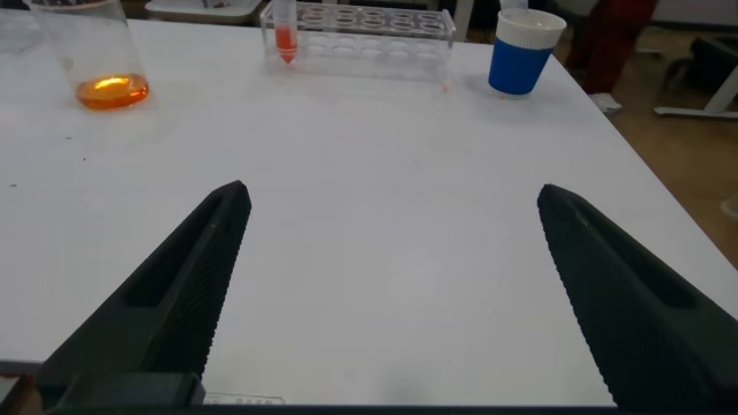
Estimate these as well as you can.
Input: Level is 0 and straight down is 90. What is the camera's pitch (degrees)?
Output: approx. 44 deg
